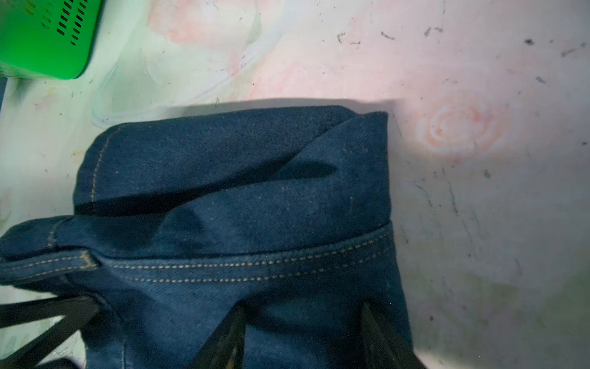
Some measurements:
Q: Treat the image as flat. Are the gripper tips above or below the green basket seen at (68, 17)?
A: below
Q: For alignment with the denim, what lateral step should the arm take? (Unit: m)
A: left by 0.033 m
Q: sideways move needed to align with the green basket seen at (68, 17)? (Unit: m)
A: left by 0.262 m
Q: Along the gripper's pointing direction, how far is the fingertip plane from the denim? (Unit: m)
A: 0.024 m
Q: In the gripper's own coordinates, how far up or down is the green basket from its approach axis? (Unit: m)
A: up by 0.146 m
